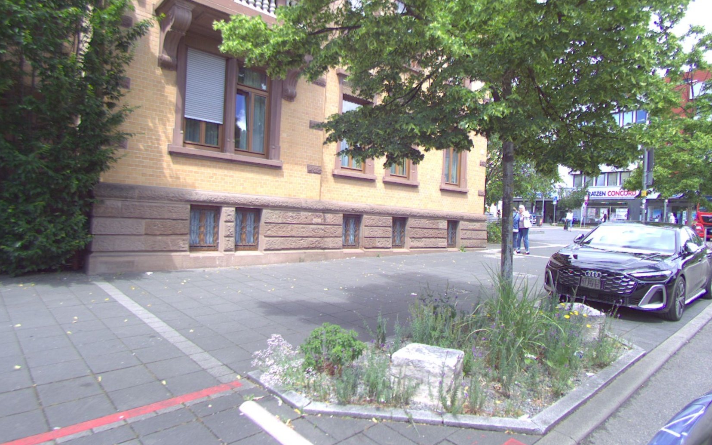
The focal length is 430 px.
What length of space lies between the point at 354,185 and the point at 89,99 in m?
6.89

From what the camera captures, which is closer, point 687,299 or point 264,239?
point 687,299

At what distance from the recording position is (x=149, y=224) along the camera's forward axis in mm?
7954

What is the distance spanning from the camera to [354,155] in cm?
427

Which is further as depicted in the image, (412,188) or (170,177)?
(412,188)

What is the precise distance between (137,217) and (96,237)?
2.60 ft

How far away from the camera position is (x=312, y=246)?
10613mm

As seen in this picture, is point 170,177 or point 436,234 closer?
point 170,177

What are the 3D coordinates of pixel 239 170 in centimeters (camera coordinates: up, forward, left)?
(110, 933, 258)

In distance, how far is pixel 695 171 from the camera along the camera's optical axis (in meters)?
12.8

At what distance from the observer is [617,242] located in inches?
360

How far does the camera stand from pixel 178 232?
8.34m

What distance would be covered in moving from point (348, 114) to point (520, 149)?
2.66 meters

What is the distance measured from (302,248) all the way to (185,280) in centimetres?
359

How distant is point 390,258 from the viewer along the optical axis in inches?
460

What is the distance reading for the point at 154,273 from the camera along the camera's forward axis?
767 cm

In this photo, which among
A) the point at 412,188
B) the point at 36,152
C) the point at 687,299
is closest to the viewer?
the point at 36,152

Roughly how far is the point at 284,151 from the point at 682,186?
1103cm

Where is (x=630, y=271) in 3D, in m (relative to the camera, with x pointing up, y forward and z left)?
(-0.71, 6.61, -4.08)

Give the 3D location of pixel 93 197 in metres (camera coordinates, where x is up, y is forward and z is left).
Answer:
(0.42, 7.31, 4.66)

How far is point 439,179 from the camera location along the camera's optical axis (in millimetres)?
14400

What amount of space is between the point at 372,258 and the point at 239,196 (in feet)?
13.4

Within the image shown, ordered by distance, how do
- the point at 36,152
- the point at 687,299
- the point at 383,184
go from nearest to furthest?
the point at 36,152
the point at 687,299
the point at 383,184
